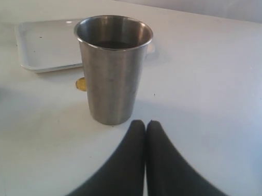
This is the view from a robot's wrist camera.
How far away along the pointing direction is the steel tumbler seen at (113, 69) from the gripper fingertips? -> Approximately 15.4 centimeters
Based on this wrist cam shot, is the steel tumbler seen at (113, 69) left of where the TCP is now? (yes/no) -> Yes
